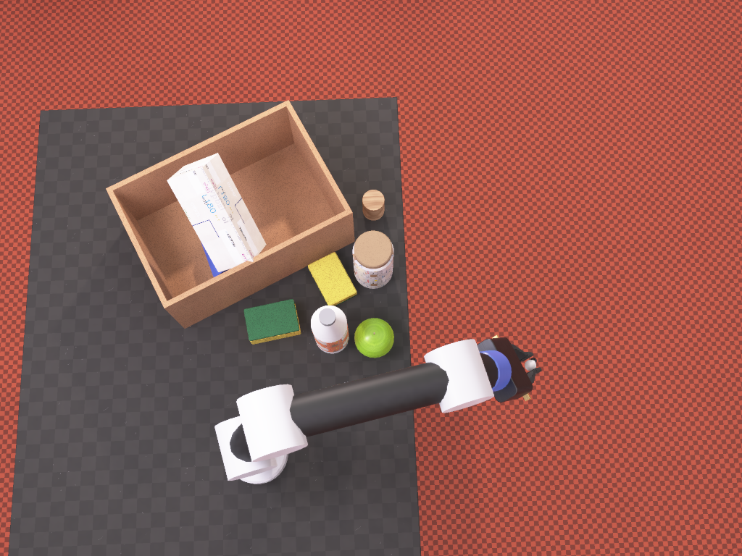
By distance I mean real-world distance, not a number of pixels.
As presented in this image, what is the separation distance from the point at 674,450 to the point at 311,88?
5.188 ft

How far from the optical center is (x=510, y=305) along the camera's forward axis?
101.75 inches

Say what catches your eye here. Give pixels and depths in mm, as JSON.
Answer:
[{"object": "cylinder", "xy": [373, 205], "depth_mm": 1688}, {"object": "jar", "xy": [373, 259], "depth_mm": 1565}]

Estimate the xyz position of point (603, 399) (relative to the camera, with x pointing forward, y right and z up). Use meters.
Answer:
(2.506, 0.682, -0.356)

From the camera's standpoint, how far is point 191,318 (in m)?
1.646

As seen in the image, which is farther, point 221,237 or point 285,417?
point 221,237

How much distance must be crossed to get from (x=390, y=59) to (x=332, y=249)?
4.271 ft

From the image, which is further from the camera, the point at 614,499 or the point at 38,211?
the point at 614,499

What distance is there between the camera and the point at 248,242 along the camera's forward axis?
154.3cm

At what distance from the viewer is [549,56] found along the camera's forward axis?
2.812 meters

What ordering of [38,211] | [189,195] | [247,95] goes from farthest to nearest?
[247,95], [38,211], [189,195]

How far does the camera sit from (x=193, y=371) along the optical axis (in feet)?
5.448

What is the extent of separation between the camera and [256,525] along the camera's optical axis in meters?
1.582

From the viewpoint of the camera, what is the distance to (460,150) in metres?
2.722

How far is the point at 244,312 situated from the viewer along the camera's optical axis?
5.415ft

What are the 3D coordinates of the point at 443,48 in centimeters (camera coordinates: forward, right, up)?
(282.3, 24.1, 76.1)

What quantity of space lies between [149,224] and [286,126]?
0.345 meters

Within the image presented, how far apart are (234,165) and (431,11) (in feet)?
4.559
